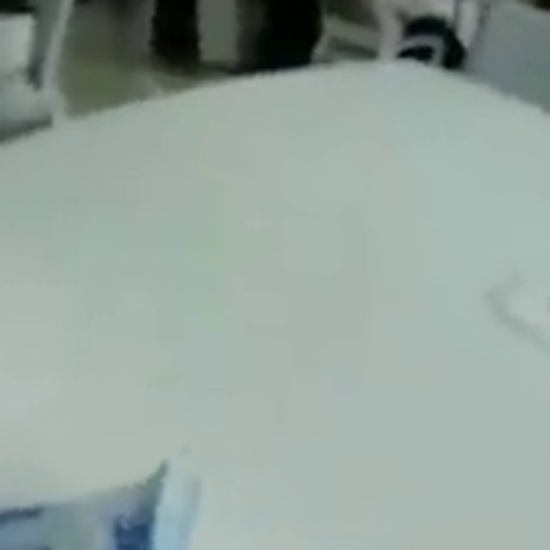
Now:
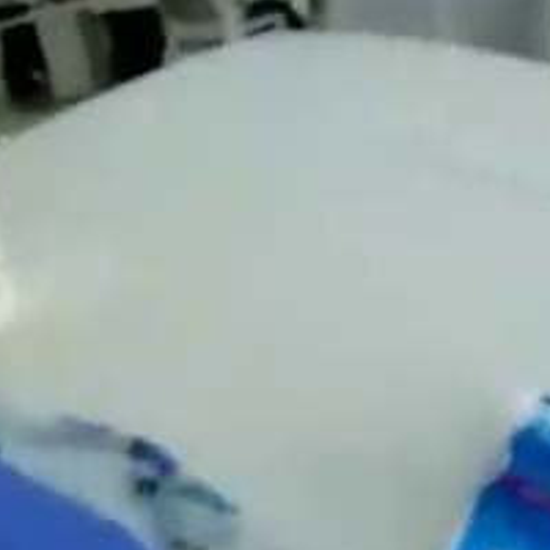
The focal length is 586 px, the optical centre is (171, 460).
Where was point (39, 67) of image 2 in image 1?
[195, 25]
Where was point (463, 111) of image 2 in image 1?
out of view
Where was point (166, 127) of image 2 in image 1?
[215, 159]
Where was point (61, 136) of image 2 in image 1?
[106, 136]
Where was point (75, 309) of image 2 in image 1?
out of view
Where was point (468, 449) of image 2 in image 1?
out of view
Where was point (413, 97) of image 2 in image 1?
[531, 195]
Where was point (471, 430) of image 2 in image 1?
out of view
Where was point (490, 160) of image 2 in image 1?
out of view
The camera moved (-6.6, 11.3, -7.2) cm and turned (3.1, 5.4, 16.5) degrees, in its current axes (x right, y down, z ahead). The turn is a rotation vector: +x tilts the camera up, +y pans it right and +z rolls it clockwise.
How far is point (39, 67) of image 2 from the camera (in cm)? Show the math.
Match in image 1: (195, 25)
Lens distortion: too large to triangulate
Depth by eye: about 347.9 cm
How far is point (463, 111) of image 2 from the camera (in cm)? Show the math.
Match in image 1: out of view, so can't triangulate
Depth by eye: about 45.4 cm
